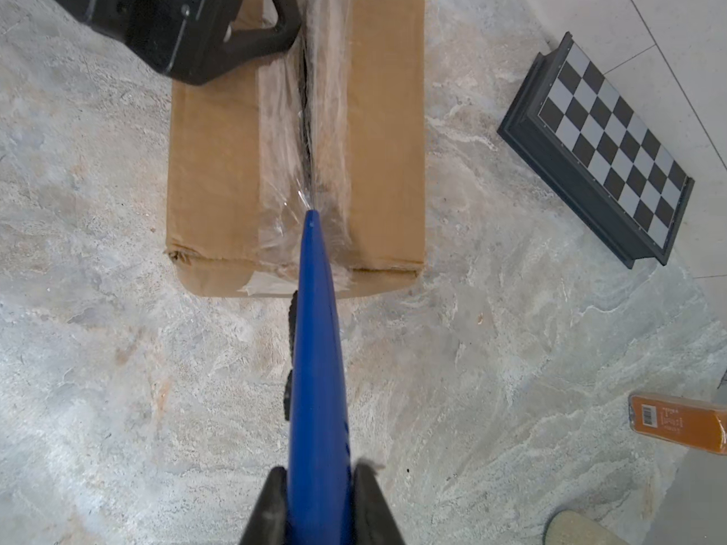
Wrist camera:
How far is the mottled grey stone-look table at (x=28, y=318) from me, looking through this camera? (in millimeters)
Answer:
239 mm
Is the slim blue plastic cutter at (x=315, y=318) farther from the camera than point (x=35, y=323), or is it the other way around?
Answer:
Point (x=35, y=323)
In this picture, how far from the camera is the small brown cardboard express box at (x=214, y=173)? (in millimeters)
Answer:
163 mm
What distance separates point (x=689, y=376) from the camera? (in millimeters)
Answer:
568 mm
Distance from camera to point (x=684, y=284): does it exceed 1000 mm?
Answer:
No
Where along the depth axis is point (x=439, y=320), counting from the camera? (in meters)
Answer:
0.395 m
